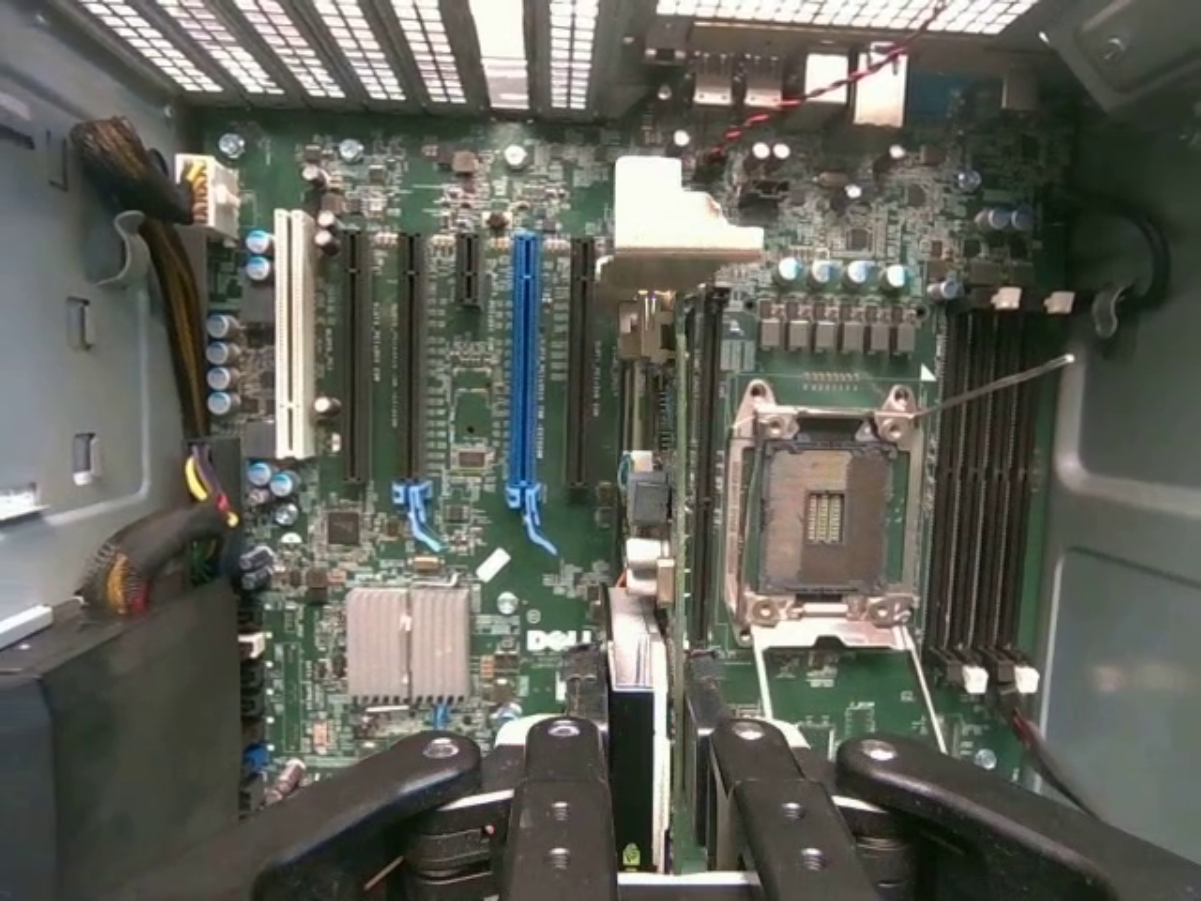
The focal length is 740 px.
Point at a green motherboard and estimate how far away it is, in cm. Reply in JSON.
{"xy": [471, 472], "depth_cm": 27.6}
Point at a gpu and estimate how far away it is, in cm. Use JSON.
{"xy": [637, 714], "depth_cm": 12.9}
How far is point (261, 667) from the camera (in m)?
0.277
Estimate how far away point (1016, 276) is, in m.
0.278
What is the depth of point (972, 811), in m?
0.088
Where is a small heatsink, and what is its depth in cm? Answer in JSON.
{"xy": [410, 641], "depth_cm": 27.4}
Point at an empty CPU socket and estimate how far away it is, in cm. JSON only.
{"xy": [826, 505], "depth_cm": 28.5}
